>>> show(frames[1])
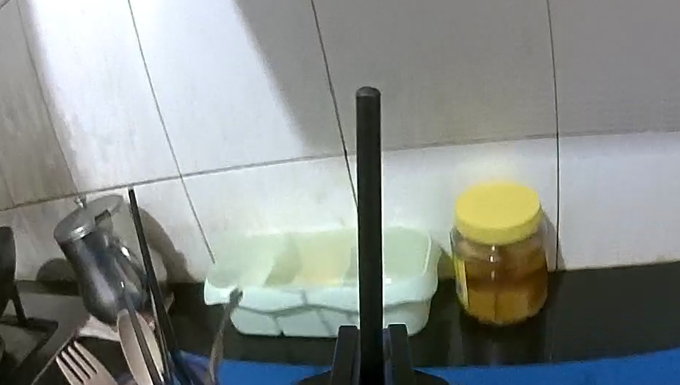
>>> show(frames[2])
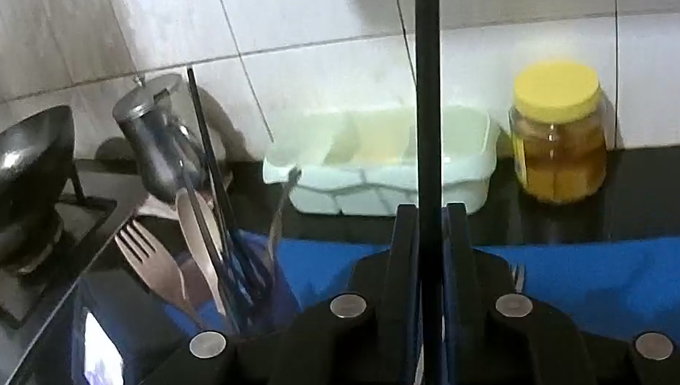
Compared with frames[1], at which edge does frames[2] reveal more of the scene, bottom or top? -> bottom
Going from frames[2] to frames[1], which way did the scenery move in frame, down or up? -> down
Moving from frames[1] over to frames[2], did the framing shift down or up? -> down
